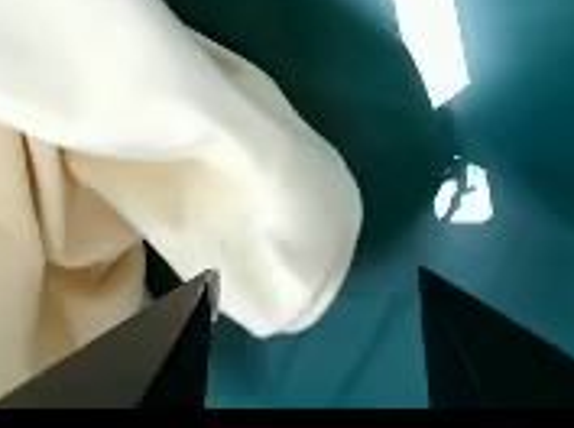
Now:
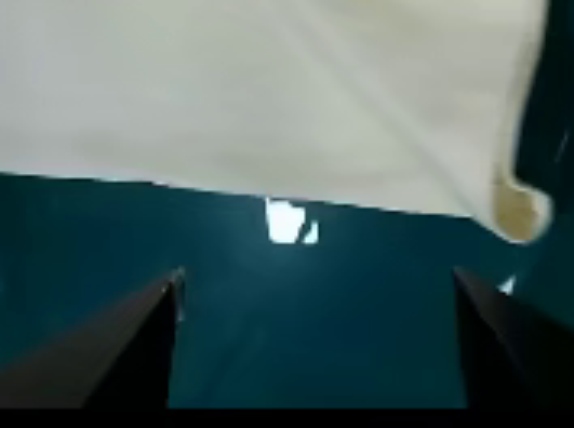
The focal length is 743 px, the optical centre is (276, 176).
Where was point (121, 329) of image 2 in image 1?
on the gripper
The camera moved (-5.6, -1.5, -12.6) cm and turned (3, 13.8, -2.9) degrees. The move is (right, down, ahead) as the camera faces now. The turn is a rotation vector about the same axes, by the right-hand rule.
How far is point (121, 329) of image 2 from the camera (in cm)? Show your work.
Same point in image 1: it moves with the camera, so can't triangulate
Depth by eye ≈ 13.4 cm
